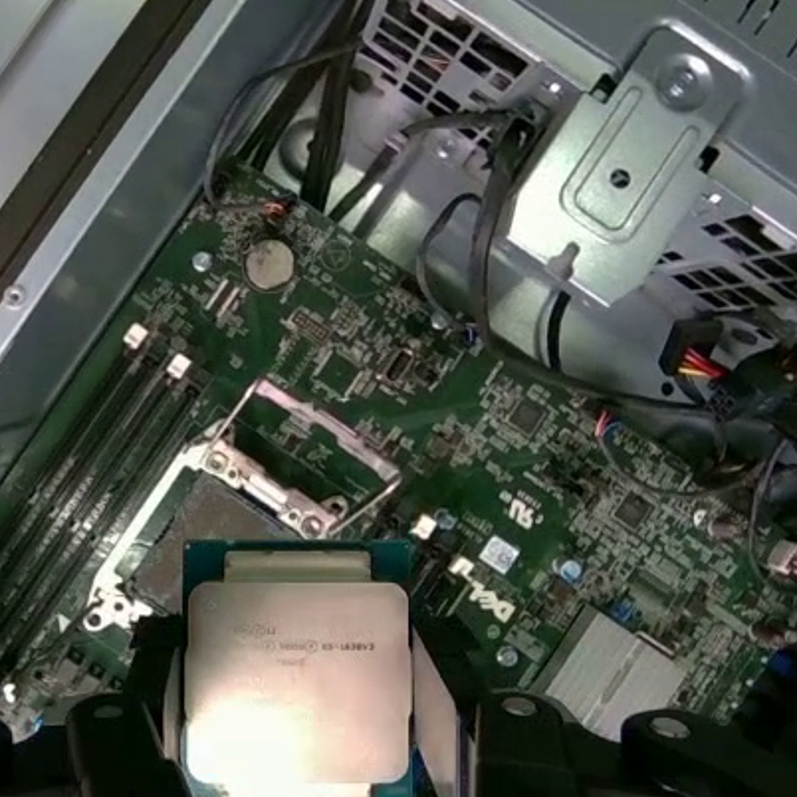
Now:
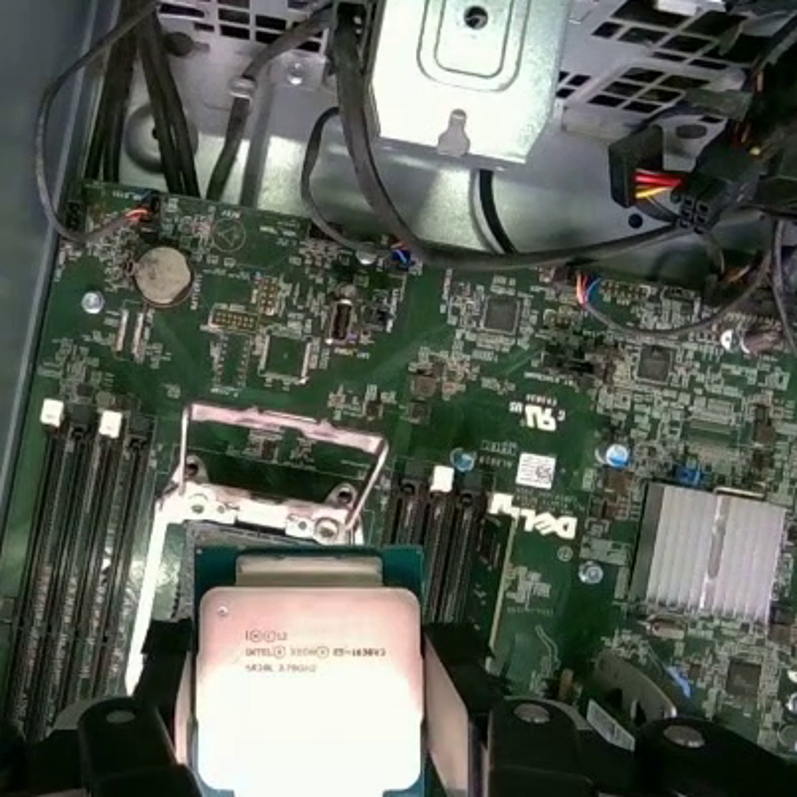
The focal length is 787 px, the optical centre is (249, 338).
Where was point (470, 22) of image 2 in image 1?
[614, 181]
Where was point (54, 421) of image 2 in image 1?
[134, 343]
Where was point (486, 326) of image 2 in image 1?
[510, 420]
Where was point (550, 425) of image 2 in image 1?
[526, 523]
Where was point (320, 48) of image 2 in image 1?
[475, 138]
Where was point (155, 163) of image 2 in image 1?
[299, 170]
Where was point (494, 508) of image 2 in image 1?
[455, 568]
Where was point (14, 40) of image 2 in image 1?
[253, 36]
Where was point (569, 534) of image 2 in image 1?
[504, 617]
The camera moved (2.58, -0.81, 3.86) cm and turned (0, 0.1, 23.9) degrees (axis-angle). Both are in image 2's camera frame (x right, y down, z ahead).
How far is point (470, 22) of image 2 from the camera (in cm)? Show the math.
Same point in image 1: (614, 181)
Lens distortion: small
With the camera's turn undone = (614, 181) rotated by (0, -0.1, -23.9) degrees = (518, 47)
Disparity in x = 518 − 470 = 48 px
Pixels from centre = 518 − 249 = 269 px
Depth = (focal length × move right − pixels from centre × move ahead) / disparity = (787 × 2.58 − 269 × 3.86) / 48 = (2030.46 − 1038.34) / 48 = 992.12 / 48 = 20.7 cm
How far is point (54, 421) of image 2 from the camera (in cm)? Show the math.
Same point in image 1: (134, 343)
Lens distortion: small
With the camera's turn undone = (134, 343) rotated by (0, -0.1, -23.9) degrees = (145, 389)
Disparity in x = 145 − 54 = 91 px
Pixels from centre = 145 − 249 = -104 px
Depth = (focal length × move right − pixels from centre × move ahead) / disparity = (787 × 2.58 − (-104) × 3.86) / 91 = (2030.46 − (-401.44)) / 91 = 2431.9 / 91 = 26.7 cm
